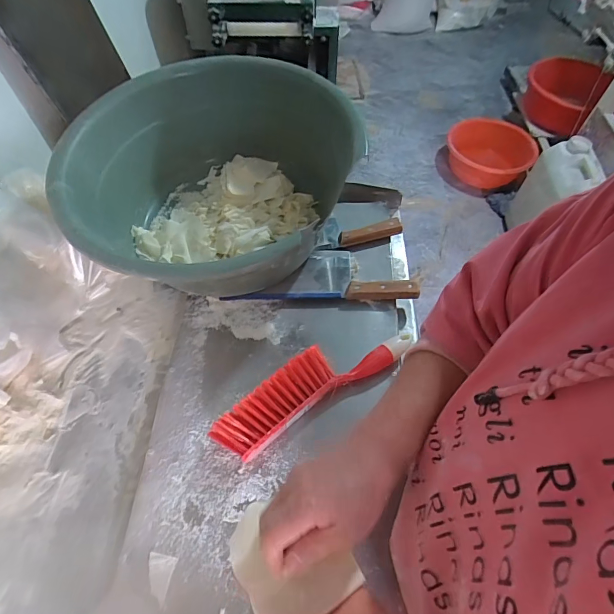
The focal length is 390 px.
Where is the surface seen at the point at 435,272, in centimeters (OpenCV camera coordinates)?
(58.6, -15.7, 177.1)

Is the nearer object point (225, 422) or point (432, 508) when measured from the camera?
point (432, 508)

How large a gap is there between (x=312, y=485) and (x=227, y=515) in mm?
244

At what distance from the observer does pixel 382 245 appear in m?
0.727

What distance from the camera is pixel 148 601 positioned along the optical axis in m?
0.433

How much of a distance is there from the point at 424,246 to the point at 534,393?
1.766m

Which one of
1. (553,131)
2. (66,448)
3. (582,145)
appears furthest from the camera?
(553,131)

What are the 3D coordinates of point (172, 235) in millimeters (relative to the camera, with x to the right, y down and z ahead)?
(-238, -126, 689)

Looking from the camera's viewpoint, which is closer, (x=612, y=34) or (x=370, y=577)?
(x=370, y=577)

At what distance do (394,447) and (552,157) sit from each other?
1.822 metres

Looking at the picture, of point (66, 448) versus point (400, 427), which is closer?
point (400, 427)

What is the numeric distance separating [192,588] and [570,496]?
16.64 inches

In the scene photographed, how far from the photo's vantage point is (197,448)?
1.730 ft

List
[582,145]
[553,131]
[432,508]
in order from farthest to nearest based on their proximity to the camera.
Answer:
1. [553,131]
2. [582,145]
3. [432,508]

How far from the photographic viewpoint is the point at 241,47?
6.081ft

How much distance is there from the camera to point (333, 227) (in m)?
0.739

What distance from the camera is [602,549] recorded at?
170 millimetres

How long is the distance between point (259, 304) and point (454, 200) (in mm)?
1790

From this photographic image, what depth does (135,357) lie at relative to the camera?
2.065ft

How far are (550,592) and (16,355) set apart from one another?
2.192 feet

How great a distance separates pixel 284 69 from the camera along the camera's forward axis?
2.211 ft

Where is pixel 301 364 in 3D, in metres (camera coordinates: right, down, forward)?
(-0.008, 0.081, 0.549)

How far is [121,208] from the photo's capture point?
0.702 m
